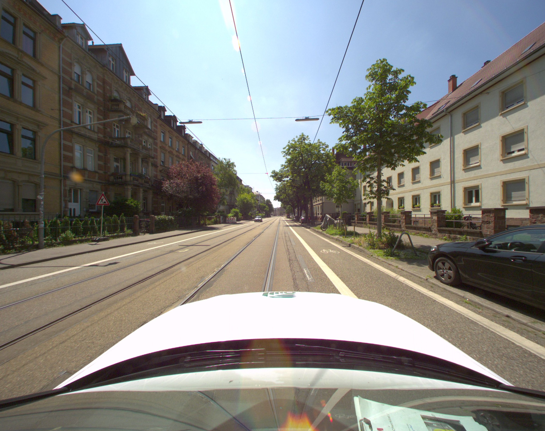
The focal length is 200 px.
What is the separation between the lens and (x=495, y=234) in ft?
12.0

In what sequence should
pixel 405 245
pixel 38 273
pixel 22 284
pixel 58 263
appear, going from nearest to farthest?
pixel 22 284, pixel 38 273, pixel 58 263, pixel 405 245

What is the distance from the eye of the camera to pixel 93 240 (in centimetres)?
1211

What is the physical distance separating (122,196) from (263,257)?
22.3 metres

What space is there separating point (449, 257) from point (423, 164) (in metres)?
20.7

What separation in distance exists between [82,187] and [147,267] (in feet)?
59.2

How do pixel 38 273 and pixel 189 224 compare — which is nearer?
pixel 38 273

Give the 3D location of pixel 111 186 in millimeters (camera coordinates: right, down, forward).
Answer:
(-16644, -2725, 20578)

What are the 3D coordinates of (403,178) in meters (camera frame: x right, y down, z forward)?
(15.35, -4.27, 24.54)

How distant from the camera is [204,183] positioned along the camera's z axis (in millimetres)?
26032

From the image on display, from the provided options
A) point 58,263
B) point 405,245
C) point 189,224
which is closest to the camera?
point 58,263

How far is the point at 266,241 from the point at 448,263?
29.1 feet

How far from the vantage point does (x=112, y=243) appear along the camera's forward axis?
11906 mm

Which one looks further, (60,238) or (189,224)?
(189,224)

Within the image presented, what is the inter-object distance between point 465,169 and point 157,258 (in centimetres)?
2174

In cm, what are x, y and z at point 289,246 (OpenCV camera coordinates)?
(67, 157, 1000)

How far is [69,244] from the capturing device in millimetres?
10890

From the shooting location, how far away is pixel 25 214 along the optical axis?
1370 centimetres

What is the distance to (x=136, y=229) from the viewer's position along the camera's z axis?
15.9 meters

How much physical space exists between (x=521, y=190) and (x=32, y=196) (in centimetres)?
3227

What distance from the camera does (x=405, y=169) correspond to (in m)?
23.9

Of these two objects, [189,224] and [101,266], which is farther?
[189,224]

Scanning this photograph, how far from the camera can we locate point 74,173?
17.2 meters
